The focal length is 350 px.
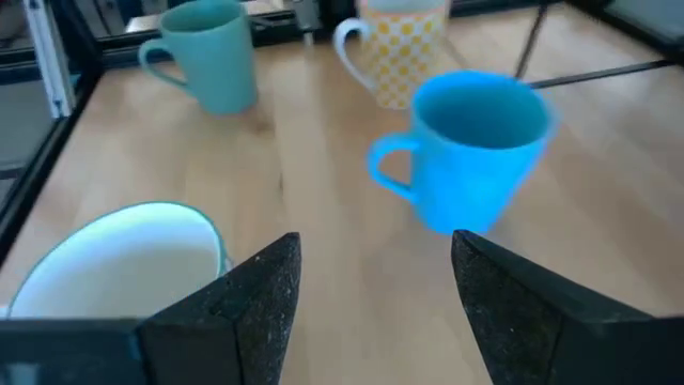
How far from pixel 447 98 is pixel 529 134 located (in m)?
0.063

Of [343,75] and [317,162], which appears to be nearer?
[317,162]

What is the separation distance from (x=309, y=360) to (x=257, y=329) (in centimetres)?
17.2

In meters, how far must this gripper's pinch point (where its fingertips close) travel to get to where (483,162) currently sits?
0.124

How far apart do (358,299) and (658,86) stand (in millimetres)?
419

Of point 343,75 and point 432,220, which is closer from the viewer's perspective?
point 432,220

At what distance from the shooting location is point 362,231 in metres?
0.280

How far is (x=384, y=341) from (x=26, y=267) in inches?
11.42

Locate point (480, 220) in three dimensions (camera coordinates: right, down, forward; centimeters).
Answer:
(10.3, 2.1, 25.5)

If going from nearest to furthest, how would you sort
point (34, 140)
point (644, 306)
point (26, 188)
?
1. point (644, 306)
2. point (26, 188)
3. point (34, 140)

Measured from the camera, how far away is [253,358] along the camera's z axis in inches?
2.52

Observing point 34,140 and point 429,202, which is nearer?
point 429,202

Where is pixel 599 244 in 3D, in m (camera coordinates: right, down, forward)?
(0.194, 0.039, 0.258)

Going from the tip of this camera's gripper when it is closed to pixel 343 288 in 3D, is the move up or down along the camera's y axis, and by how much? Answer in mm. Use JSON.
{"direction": "down", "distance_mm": 50}

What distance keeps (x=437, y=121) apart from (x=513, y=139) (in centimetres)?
5.5

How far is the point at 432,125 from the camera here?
26.4 cm

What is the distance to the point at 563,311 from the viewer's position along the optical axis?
0.060 m

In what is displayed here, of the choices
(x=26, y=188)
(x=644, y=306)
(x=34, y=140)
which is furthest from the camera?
(x=34, y=140)

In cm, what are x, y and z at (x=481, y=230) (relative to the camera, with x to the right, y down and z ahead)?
(11.0, 2.9, 26.9)

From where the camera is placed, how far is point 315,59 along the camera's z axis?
47.1cm

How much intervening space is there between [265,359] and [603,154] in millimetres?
367

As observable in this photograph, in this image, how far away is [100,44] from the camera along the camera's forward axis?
1.609 ft

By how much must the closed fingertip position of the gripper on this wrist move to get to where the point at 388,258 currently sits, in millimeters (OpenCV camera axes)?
(26, 31, 153)

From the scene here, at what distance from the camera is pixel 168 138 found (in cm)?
37.8

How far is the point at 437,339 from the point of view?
0.221 m

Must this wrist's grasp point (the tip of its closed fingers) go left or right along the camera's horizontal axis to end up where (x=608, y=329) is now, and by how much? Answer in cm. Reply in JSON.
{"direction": "right", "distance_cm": 3.0}

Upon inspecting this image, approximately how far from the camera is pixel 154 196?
0.322 m
